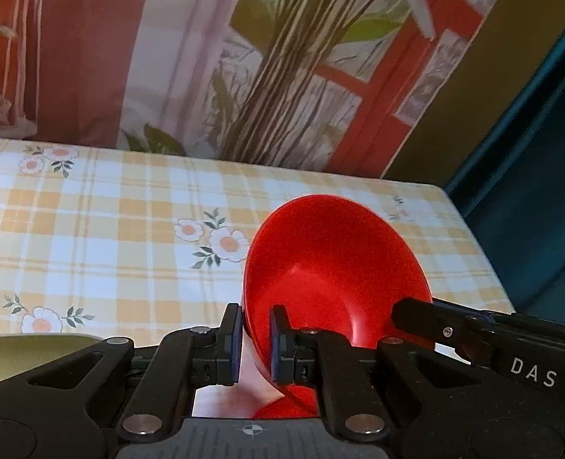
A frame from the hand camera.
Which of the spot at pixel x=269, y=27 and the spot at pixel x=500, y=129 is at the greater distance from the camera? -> the spot at pixel x=500, y=129
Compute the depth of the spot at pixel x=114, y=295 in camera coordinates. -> 26.6cm
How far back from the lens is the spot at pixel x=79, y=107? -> 39.7cm
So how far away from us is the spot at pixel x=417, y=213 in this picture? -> 51.8cm
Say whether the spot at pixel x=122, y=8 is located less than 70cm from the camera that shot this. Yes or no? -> yes
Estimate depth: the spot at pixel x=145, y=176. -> 36.1cm
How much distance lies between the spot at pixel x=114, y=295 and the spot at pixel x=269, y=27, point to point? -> 31.6cm
